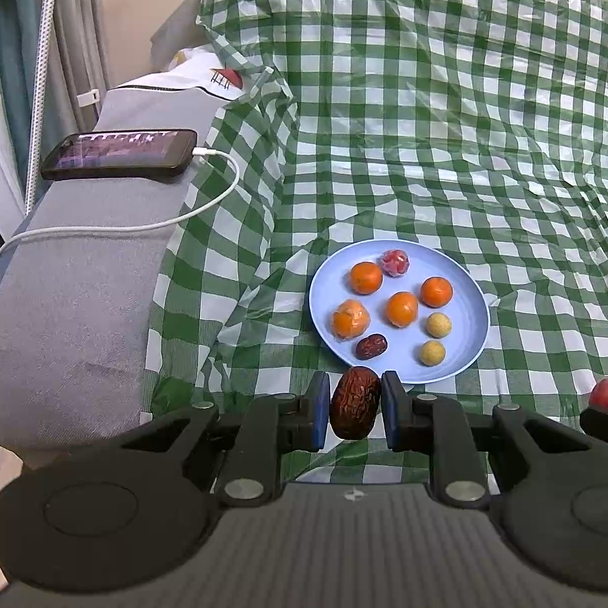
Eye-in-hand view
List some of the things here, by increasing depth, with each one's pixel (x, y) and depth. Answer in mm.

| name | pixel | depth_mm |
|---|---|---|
| black smartphone | [161, 153] | 304 |
| yellow round fruit | [432, 353] | 371 |
| yellow round fruit | [438, 325] | 395 |
| light blue plate | [468, 311] | 424 |

